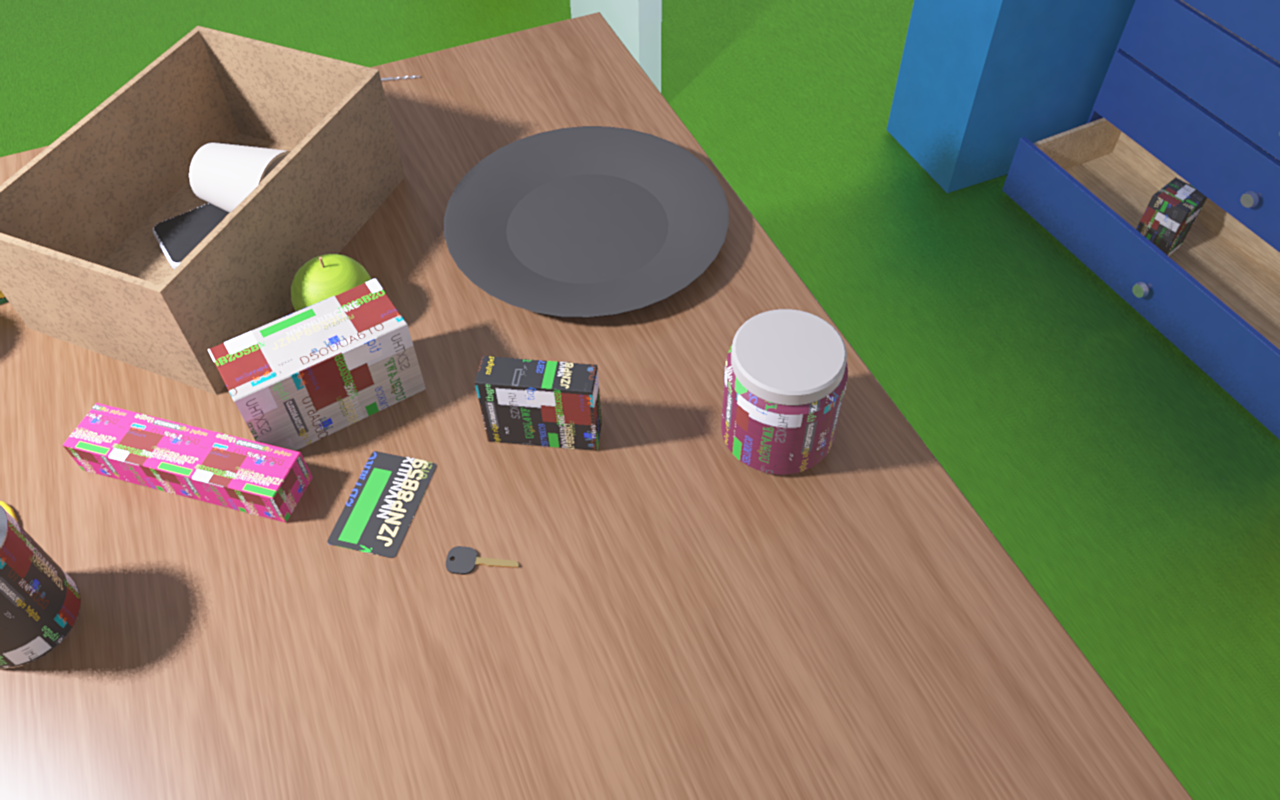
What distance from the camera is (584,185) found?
3.203 ft

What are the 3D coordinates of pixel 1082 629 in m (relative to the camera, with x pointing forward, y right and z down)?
(1.430, 0.631, 0.327)

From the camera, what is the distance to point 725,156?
2.105 m

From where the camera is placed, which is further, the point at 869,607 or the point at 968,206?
the point at 968,206

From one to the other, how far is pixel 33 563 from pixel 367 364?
25.6 centimetres

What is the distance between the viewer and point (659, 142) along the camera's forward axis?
0.992 metres

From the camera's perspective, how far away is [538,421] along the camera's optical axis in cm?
76.1

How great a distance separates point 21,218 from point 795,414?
0.652m

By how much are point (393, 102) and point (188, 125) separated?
0.682ft

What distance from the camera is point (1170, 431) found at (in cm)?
164.5

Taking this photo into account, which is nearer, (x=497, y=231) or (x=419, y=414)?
(x=419, y=414)

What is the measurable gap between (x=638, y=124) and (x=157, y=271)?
0.487 m

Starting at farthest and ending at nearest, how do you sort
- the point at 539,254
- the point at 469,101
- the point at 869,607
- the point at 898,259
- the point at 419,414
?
1. the point at 898,259
2. the point at 469,101
3. the point at 539,254
4. the point at 419,414
5. the point at 869,607

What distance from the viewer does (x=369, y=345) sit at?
755 mm

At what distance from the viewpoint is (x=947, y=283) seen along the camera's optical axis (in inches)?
73.38

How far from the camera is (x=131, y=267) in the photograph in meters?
0.915

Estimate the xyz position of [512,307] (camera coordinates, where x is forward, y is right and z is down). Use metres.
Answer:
(0.881, -0.112, -0.081)
